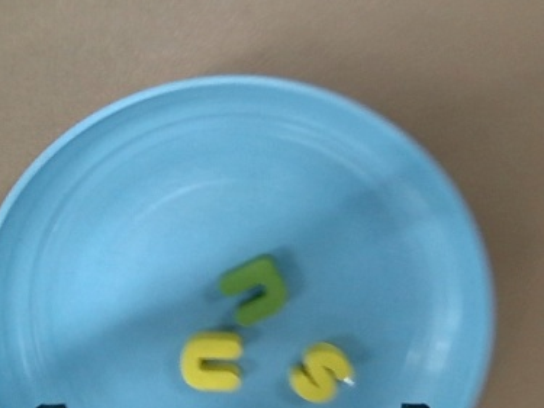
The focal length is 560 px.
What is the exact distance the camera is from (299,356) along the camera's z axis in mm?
238

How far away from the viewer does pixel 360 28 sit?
0.718ft

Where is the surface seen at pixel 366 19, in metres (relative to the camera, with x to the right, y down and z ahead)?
(0.037, -0.072, 0.218)

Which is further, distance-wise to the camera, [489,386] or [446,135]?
[489,386]

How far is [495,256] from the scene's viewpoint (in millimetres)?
242

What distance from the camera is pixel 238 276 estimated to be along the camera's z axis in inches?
8.82

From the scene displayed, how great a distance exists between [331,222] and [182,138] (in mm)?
68

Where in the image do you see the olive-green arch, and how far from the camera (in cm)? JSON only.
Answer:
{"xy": [256, 288], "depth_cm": 23.0}

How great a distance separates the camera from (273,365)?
0.780 ft

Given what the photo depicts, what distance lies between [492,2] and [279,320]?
153 millimetres

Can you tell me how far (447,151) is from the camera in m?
0.231

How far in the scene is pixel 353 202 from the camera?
0.225 metres

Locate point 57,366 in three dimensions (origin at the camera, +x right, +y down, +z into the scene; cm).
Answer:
(-8.7, 6.6, 22.7)

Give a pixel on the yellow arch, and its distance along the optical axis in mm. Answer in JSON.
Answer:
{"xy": [212, 362], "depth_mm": 235}

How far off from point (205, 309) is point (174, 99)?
0.088 metres

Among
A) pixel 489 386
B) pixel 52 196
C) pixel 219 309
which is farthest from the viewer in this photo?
pixel 489 386

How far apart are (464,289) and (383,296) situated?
3.3 cm

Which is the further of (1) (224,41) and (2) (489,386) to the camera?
(2) (489,386)

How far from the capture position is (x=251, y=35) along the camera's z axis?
8.54 inches
